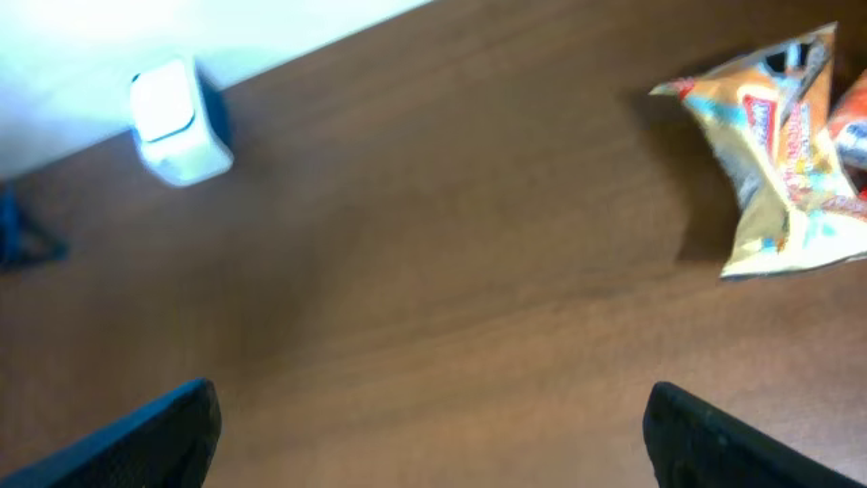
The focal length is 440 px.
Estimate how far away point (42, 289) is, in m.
0.554
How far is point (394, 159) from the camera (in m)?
0.491
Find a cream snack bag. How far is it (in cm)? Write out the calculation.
Location: (756, 102)
Endpoints: (742, 57), (817, 266)
Apparent size = √((817 - 742)² + (266 - 57)²) = 222 px
True size ≈ 17.0 cm
Depth = focal length · true size / apparent size = 440 · 17.0 / 222 = 33.7 cm
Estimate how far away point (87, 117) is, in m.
0.596
